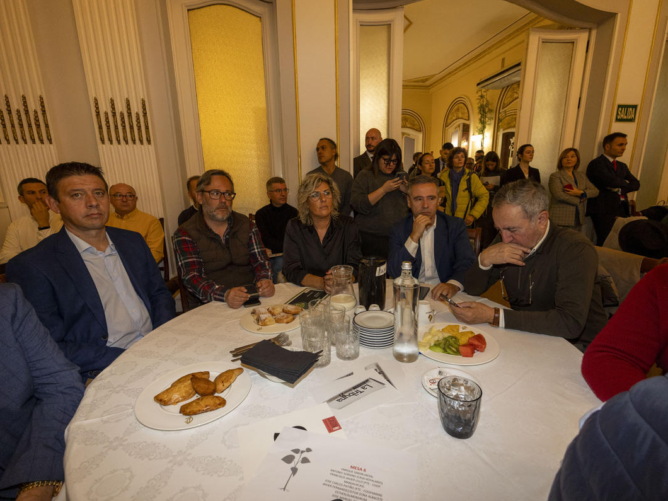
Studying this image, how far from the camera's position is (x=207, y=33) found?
4.08m

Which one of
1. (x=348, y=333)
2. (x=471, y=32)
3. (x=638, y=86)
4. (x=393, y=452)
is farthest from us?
(x=471, y=32)

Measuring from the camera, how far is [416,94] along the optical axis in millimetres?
13997

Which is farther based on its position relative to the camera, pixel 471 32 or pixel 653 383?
pixel 471 32

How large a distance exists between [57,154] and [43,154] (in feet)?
0.40

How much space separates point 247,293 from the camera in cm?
178

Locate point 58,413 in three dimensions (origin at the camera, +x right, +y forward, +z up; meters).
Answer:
(-0.95, 1.10, -0.56)

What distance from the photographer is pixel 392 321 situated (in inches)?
51.9

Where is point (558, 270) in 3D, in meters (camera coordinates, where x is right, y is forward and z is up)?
(1.13, 1.59, -0.10)

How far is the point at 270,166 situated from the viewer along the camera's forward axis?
472 cm

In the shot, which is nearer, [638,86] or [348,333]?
[348,333]

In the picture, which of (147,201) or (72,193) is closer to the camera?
(72,193)

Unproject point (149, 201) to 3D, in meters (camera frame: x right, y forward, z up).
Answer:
(-2.29, 3.95, 0.60)

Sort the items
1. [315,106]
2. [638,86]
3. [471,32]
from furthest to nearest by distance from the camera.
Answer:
1. [471,32]
2. [638,86]
3. [315,106]

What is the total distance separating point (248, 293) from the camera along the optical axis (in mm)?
1794

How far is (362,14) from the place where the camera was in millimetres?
4434

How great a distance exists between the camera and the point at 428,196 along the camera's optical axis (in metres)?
2.31

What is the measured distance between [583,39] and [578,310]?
659cm

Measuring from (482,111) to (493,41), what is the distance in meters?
2.00

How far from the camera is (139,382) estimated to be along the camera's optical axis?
113 centimetres

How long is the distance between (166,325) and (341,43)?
4047mm

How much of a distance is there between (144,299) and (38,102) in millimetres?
3089

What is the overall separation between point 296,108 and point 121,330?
3329 mm
